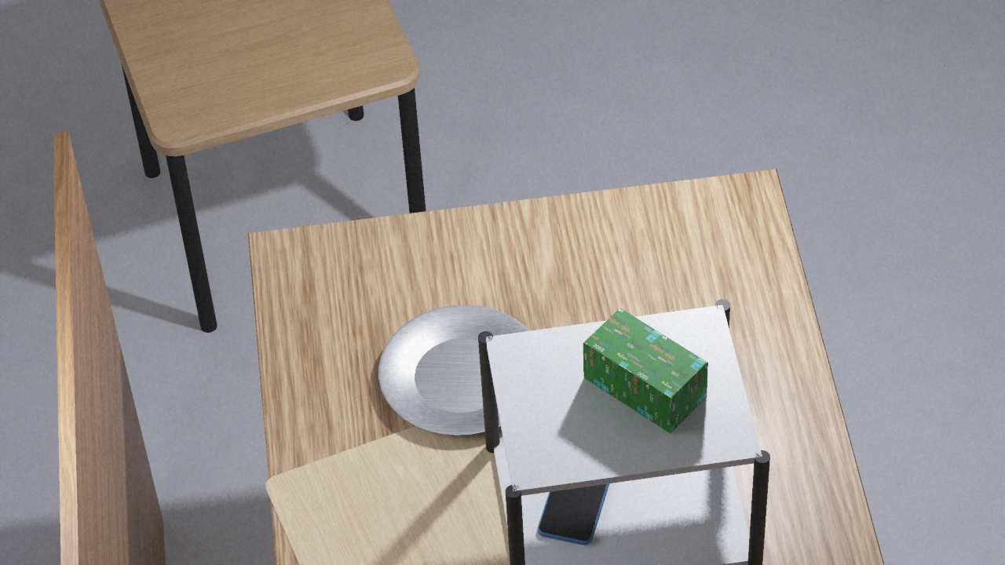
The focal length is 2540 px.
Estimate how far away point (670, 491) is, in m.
3.194
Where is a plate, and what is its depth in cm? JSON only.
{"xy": [441, 367], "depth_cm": 334.7}
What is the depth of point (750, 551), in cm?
310.0
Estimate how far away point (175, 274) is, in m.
4.359
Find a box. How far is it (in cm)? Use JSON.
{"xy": [645, 369], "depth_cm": 296.3}
